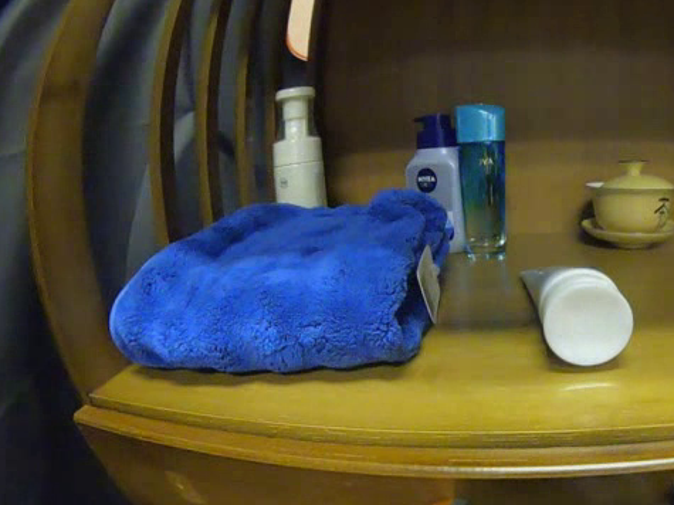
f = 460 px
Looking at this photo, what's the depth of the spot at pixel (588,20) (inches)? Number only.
15.4
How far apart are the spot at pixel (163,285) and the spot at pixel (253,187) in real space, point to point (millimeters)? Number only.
187
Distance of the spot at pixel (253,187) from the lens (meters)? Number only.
0.413
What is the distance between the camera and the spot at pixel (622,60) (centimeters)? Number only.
38.5
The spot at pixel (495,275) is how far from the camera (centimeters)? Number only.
31.9
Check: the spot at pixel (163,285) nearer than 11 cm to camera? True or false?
False
